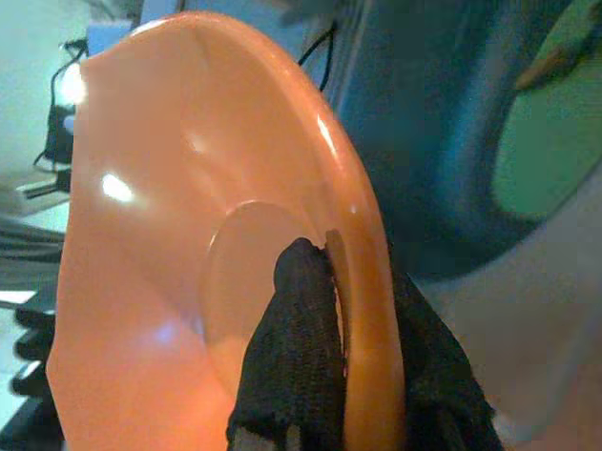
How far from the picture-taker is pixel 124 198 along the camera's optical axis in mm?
186

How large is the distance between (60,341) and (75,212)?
0.221 feet

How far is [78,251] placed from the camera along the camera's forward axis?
0.19 meters

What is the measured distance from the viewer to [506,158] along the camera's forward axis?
37.5 centimetres

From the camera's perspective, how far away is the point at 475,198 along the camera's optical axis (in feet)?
1.32

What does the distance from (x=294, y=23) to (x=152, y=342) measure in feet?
1.22

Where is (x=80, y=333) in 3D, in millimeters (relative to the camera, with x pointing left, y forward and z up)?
(112, 194, -55)

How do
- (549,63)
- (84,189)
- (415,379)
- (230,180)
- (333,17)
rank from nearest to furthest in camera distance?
(415,379) → (230,180) → (84,189) → (549,63) → (333,17)

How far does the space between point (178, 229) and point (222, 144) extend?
60 mm

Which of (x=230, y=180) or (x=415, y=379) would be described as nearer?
(x=415, y=379)

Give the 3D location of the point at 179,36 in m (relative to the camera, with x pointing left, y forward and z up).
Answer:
(0.034, 0.107, 0.053)

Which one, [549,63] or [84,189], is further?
[549,63]

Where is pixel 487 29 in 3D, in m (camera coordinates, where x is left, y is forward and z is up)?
(-0.212, 0.427, 0.223)

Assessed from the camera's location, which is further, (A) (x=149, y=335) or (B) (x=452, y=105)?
(B) (x=452, y=105)

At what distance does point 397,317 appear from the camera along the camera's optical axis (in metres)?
0.07

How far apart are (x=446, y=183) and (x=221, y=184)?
34.1cm

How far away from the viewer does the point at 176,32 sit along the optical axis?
107 millimetres

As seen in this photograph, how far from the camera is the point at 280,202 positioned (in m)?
0.14

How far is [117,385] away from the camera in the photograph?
0.19 m

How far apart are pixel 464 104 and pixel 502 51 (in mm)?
66

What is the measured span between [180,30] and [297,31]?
43.0cm

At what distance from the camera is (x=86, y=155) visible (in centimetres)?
17.5

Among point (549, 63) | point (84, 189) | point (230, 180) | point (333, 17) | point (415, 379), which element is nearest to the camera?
point (415, 379)
